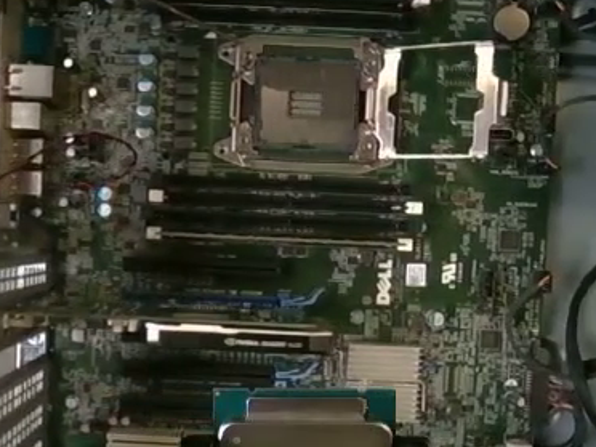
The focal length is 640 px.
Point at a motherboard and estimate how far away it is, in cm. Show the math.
Pixel: (298, 165)
Edges: (41, 214), (544, 212)
Apparent size = sqrt((544 - 41)^2 + (214 - 212)^2) = 503 px
Physical size ≈ 29.0 cm
Depth = focal length * physical size / apparent size = 640 * 29.0 / 503 = 36.9 cm
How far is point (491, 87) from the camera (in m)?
0.327
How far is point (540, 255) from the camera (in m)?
0.366
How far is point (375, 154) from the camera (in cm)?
35.8
